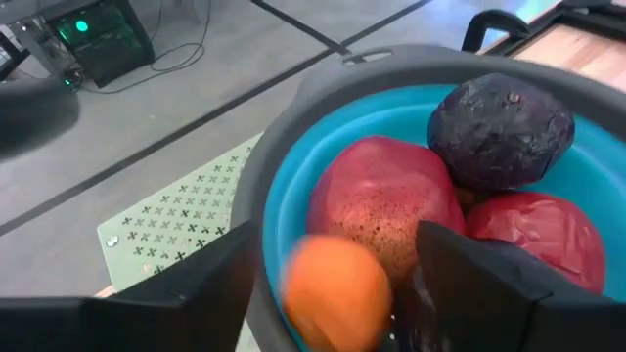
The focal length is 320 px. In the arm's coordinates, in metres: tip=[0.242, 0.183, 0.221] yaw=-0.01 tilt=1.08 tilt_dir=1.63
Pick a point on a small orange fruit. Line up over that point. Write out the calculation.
Small orange fruit: at (335, 282)
Going straight down, the gripper lands at: (347, 255)
Offset right in the picture ≈ -0.005 m
Offset up in the picture ≈ -0.010 m
Picture right, in the arm's axes = (cos(yaw), sin(yaw)) = (cos(-0.01), sin(-0.01)) = (1.000, -0.010)
Picture up, in the arm's axes = (-sin(yaw), cos(yaw)) = (0.010, 1.000)
Move = offset right * picture right + offset up * picture up = -0.005 * (1.000, -0.010) + (-0.010) * (0.010, 1.000) = (-0.005, -0.010) m
Target = tip + move = (0.242, 0.183) + (-0.005, -0.010) = (0.237, 0.173) m
Length of the move = sqrt((-0.005)^2 + (-0.010)^2) = 0.011 m
Lined up already (within 0.02 m)? 0.011 < 0.02, so yes
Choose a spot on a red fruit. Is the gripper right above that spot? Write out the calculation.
Red fruit: at (533, 220)
Going straight down, the gripper lands at: (347, 255)
Offset right in the picture ≈ 0.085 m
Offset up in the picture ≈ 0.022 m
Picture right, in the arm's axes = (cos(yaw), sin(yaw)) = (cos(-0.01), sin(-0.01)) = (1.000, -0.010)
Picture up, in the arm's axes = (-sin(yaw), cos(yaw)) = (0.010, 1.000)
Move = offset right * picture right + offset up * picture up = 0.085 * (1.000, -0.010) + 0.022 * (0.010, 1.000) = (0.085, 0.021) m
Target = tip + move = (0.242, 0.183) + (0.085, 0.021) = (0.327, 0.204) m
Length of the move = sqrt(0.085^2 + 0.021^2) = 0.088 m
Lined up (within 0.02 m)? 0.088 >= 0.02, so no
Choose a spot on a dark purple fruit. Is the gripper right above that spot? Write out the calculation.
Dark purple fruit: at (501, 125)
Going straight down, the gripper lands at: (347, 255)
Offset right in the picture ≈ 0.078 m
Offset up in the picture ≈ 0.061 m
Picture right, in the arm's axes = (cos(yaw), sin(yaw)) = (cos(-0.01), sin(-0.01)) = (1.000, -0.010)
Picture up, in the arm's axes = (-sin(yaw), cos(yaw)) = (0.010, 1.000)
Move = offset right * picture right + offset up * picture up = 0.078 * (1.000, -0.010) + 0.061 * (0.010, 1.000) = (0.079, 0.060) m
Target = tip + move = (0.242, 0.183) + (0.079, 0.060) = (0.321, 0.243) m
Length of the move = sqrt(0.079^2 + 0.060^2) = 0.099 m
Lined up (within 0.02 m)? 0.099 >= 0.02, so no
